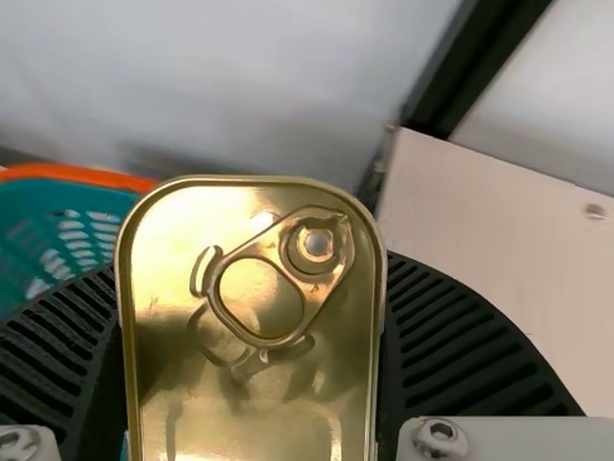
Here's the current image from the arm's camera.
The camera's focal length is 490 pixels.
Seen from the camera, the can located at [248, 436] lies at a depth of 0.105 m.
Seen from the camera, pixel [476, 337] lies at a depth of 0.094 m.
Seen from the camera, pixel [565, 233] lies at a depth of 0.387 m.
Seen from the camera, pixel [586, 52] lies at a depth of 0.354 m.
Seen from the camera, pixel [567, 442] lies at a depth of 0.065 m.
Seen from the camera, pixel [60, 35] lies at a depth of 0.482 m.
